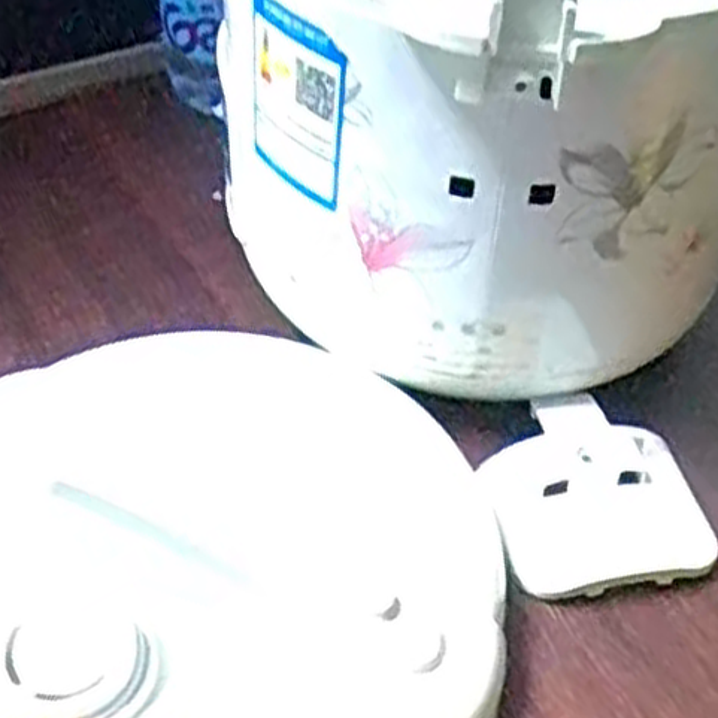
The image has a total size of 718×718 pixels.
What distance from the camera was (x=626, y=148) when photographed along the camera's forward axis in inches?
13.37

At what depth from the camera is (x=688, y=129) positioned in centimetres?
34.5

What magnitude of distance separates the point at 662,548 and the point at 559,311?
91 mm

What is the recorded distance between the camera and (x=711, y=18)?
12.60 inches

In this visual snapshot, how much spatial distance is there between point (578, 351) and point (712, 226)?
0.209 feet

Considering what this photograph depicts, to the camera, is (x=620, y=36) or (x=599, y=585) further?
(x=599, y=585)

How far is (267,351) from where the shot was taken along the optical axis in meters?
0.421

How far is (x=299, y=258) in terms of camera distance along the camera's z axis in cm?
40.6

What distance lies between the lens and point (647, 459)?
0.413m

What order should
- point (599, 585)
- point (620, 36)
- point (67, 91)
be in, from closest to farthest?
point (620, 36), point (599, 585), point (67, 91)

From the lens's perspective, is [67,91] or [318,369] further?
[67,91]

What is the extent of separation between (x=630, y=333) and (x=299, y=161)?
13.7 cm

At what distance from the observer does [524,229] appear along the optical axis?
1.163ft

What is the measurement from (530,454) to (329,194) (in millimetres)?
119

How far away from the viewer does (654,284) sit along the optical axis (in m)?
0.393

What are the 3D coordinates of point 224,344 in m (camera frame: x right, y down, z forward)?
(-0.051, -0.006, 0.427)

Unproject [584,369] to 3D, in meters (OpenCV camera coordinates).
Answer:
(0.082, 0.004, 0.410)

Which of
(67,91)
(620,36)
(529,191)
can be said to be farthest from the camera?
(67,91)

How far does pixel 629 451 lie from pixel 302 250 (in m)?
0.140

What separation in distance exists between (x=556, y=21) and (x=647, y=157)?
66mm

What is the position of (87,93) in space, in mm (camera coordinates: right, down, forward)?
(-149, -146, 611)

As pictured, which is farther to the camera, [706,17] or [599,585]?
[599,585]

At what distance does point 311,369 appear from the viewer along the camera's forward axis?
411 millimetres
